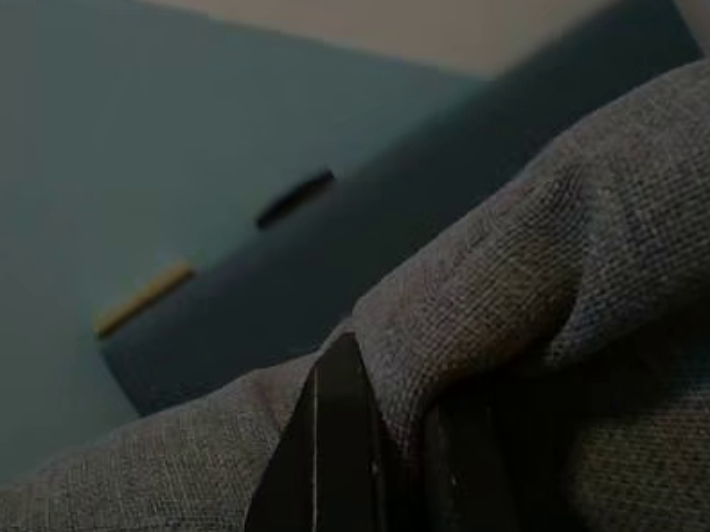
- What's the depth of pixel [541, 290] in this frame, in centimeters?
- 8.3 centimeters
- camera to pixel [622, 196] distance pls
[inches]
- 3.0 inches
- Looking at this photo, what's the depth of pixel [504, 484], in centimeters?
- 7.5 centimeters
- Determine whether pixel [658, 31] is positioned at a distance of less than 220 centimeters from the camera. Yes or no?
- Yes
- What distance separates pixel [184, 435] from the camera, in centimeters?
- 11.2 centimeters
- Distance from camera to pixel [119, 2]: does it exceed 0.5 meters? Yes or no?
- Yes
